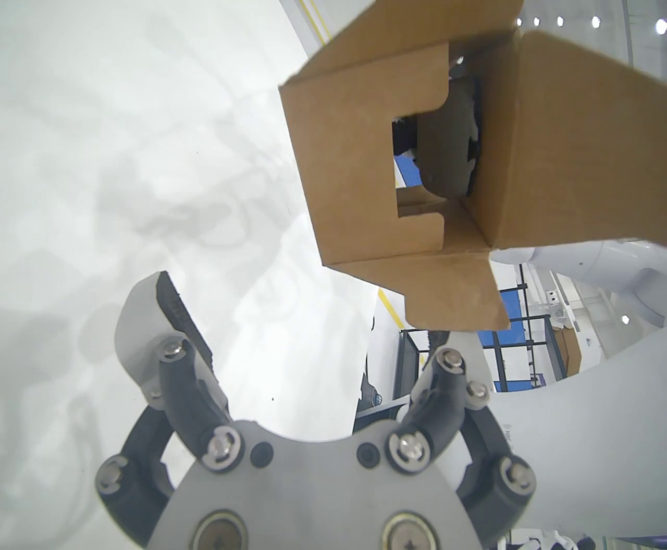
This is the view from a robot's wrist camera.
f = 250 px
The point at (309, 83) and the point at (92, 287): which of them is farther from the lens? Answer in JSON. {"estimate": "point at (92, 287)"}
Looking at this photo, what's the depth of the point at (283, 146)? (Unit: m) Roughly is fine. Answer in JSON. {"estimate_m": 0.37}
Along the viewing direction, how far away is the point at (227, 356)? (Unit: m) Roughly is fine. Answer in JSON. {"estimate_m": 0.23}
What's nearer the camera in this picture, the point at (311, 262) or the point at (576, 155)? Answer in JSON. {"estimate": "point at (576, 155)"}
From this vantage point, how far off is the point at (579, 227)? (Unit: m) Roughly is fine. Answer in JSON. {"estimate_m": 0.07}
